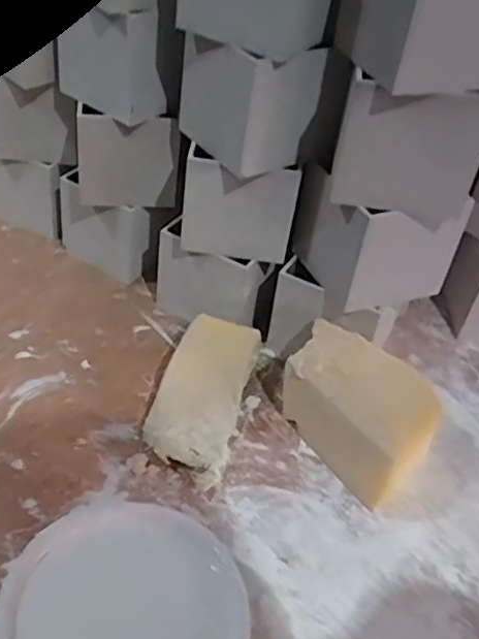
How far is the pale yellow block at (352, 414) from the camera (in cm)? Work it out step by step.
Edges: (300, 348), (418, 464)
Physical size ~ 15.9 cm
Size in the image = sqrt((418 - 300)**2 + (464 - 348)**2) = 165 px
Focal length ~ 660 px
Distance = focal length * physical size / size in the image = 660 * 15.9 / 165 = 63.6 cm
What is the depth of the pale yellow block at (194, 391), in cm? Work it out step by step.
Edges: (244, 325), (196, 487)
Physical size ~ 17.0 cm
Size in the image = sqrt((244 - 196)**2 + (487 - 325)**2) = 169 px
Distance = focal length * physical size / size in the image = 660 * 17.0 / 169 = 66.4 cm
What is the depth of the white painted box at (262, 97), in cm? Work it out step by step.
Edges: (180, 102), (318, 102)
Physical size ~ 13.3 cm
Size in the image = 318 - 180 = 138 px
Distance = focal length * physical size / size in the image = 660 * 13.3 / 138 = 63.6 cm
